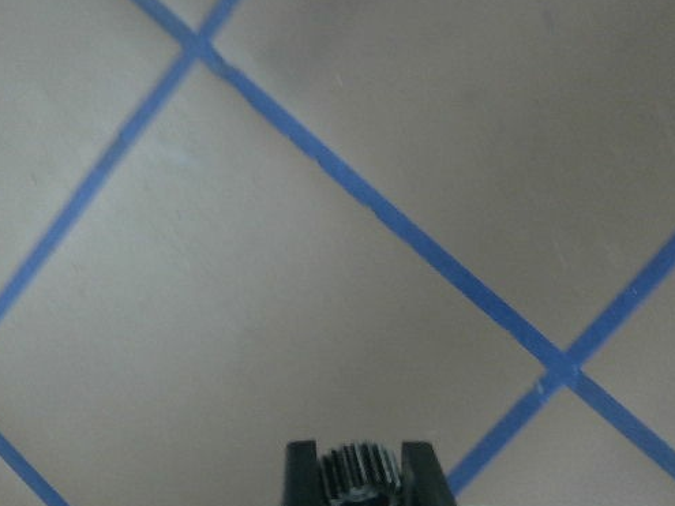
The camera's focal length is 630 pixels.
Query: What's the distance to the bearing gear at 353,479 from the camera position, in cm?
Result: 15.1 cm
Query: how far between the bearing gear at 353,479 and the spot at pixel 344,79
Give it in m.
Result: 0.214 m
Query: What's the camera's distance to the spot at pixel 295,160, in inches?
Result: 12.5 in
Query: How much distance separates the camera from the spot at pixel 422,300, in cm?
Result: 31.0 cm
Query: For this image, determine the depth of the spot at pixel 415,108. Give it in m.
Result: 0.308 m
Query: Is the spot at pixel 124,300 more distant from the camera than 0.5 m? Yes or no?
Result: no
